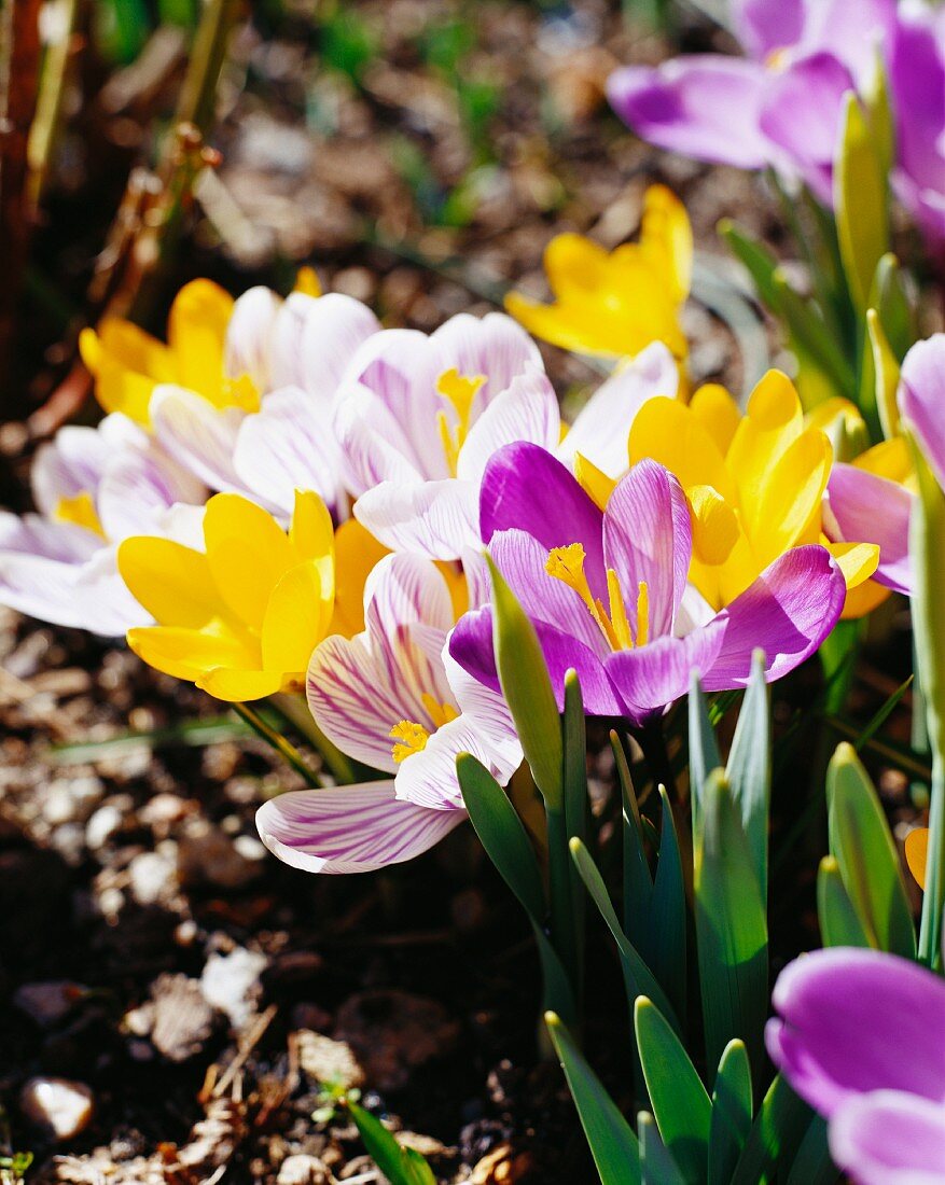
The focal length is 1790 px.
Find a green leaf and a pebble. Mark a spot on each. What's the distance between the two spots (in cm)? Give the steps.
Green leaf: at (728, 926), depth: about 25.7 cm
Pebble: at (57, 1105), depth: about 32.5 cm
Difference in the image plane: about 12.1 cm
Depth difference = 32.5 - 25.7 = 6.8 cm
Distance = sqrt(difference in the image plane^2 + depth difference^2) = sqrt(12.1^2 + 6.8^2) = 13.9 cm
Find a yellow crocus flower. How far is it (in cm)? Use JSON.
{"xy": [747, 483], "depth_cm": 28.8}
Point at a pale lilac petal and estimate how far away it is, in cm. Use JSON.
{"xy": [351, 827], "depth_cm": 27.7}
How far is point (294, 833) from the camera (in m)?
0.27
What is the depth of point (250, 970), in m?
0.35
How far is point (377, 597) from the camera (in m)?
0.27
